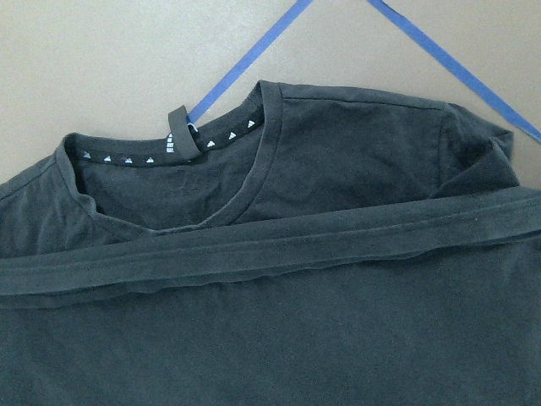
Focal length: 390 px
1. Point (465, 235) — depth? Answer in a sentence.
Its depth is about 281 mm.
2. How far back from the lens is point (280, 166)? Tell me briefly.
Around 325 mm.
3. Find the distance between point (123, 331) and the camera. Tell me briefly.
Somewhere near 331 mm.
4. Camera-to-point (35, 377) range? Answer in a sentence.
It's 343 mm away.
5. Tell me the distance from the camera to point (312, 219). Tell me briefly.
Approximately 307 mm.
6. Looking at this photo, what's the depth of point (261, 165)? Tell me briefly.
Maybe 326 mm.
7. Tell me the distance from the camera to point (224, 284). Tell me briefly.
Roughly 322 mm.
